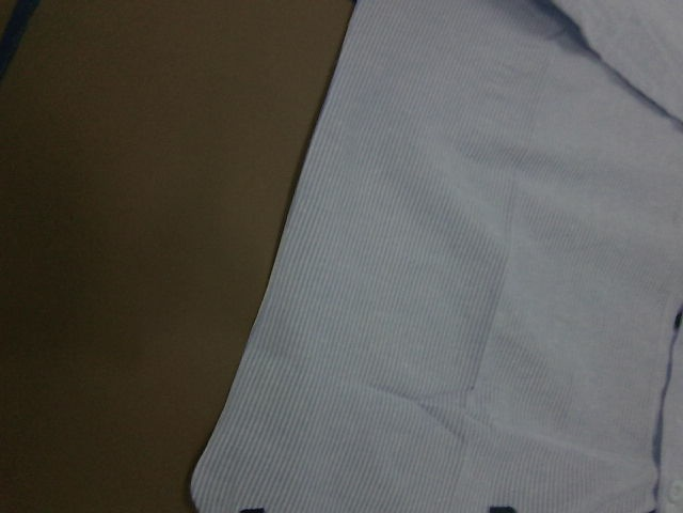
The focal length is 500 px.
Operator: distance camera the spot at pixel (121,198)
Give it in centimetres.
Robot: 23.2 cm.
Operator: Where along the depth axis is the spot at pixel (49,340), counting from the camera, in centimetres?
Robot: 22.0 cm.
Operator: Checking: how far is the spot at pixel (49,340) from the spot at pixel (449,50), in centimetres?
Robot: 25.4 cm.
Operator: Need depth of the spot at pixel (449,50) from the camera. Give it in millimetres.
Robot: 282 mm.
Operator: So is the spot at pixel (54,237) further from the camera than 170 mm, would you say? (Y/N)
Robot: Y.
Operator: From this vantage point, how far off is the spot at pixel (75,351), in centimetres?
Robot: 22.2 cm.
